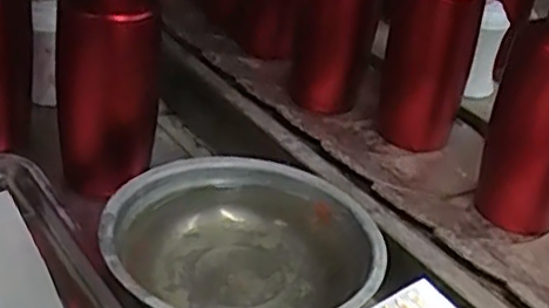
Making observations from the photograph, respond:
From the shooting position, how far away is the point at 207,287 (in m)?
0.546

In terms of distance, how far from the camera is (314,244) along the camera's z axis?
0.568 m

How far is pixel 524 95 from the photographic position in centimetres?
58.9

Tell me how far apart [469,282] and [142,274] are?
9.50 inches

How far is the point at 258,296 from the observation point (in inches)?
21.45

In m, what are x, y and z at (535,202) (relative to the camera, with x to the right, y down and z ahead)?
(0.221, 0.041, 0.607)

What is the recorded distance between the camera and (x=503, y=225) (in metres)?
0.629

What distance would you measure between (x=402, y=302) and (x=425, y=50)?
29.4cm

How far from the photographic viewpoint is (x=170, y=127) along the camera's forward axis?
78.6cm

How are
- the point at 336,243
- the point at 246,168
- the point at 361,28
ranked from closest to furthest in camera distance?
the point at 336,243
the point at 246,168
the point at 361,28

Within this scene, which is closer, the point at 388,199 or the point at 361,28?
the point at 388,199

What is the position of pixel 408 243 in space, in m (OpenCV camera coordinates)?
(0.106, 0.070, 0.571)

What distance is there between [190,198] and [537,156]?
0.946 feet

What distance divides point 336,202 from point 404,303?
136 millimetres

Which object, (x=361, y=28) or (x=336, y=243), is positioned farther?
(x=361, y=28)

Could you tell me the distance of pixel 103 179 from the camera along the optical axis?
0.635 metres

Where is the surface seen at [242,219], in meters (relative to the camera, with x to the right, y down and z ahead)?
(-0.026, 0.053, 0.595)

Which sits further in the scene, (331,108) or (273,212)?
(331,108)

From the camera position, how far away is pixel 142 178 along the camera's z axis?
58.6 centimetres

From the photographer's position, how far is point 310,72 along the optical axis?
77.6cm

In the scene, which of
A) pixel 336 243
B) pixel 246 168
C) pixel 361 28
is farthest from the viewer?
pixel 361 28

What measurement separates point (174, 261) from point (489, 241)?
26.0cm

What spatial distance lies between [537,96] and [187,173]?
29.4 centimetres
